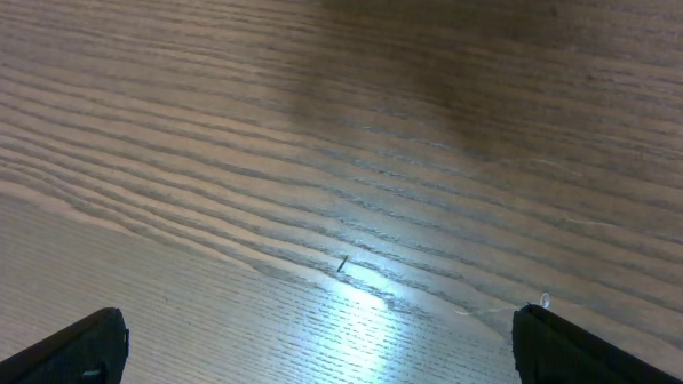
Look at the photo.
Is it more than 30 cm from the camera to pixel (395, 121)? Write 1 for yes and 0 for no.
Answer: 0
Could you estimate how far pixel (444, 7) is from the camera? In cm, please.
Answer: 17.4 cm
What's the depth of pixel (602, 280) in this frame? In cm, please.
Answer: 17.7 cm
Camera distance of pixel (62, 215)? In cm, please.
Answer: 23.2 cm
